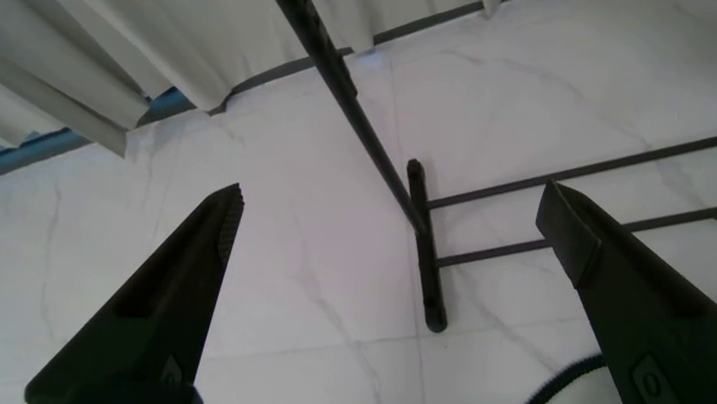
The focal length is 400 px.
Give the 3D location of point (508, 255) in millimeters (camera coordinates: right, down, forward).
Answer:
(307, 111, 801)

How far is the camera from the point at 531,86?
975mm

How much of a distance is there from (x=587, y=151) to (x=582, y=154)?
11mm

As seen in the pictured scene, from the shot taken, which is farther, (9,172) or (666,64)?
(9,172)

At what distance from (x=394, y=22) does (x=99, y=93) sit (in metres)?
1.008

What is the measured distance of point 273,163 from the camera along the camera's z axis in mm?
1178

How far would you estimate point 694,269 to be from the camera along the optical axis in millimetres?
672

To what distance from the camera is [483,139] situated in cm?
95.3

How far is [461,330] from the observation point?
2.515 ft

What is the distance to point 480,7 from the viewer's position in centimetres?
115.1

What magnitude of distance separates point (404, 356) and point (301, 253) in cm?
36.1

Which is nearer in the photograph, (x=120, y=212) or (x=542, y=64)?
(x=542, y=64)

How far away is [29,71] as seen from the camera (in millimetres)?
1199

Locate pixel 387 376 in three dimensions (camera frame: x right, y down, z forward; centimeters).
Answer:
(5.8, 34.9, 77.7)

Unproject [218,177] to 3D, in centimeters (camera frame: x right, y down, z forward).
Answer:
(-44.0, -7.7, 123.3)

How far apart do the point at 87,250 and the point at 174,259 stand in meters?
1.396

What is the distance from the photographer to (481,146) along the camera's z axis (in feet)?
3.100

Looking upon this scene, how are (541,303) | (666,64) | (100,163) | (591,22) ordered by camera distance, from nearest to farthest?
(541,303), (666,64), (591,22), (100,163)

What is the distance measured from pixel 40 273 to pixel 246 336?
0.905 meters

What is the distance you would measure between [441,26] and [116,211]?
1225 mm

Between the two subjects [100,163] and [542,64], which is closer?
[542,64]

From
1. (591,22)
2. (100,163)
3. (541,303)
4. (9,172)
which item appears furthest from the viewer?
(9,172)

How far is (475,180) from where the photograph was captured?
2.981ft
